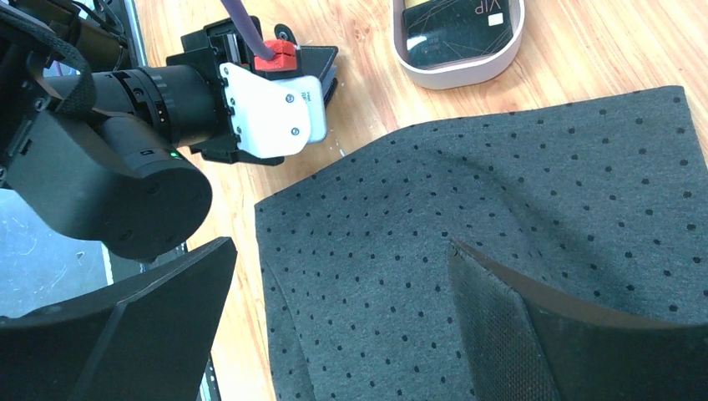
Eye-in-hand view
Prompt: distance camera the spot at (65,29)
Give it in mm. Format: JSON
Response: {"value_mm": 403}

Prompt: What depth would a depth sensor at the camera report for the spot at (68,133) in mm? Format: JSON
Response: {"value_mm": 155}

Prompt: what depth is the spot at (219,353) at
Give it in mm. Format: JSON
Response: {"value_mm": 372}

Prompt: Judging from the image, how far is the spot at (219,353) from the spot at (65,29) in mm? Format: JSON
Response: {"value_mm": 401}

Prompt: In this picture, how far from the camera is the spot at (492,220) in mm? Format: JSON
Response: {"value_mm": 263}

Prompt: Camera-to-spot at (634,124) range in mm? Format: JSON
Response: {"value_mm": 249}

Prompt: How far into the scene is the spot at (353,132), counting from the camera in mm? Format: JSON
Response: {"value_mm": 348}

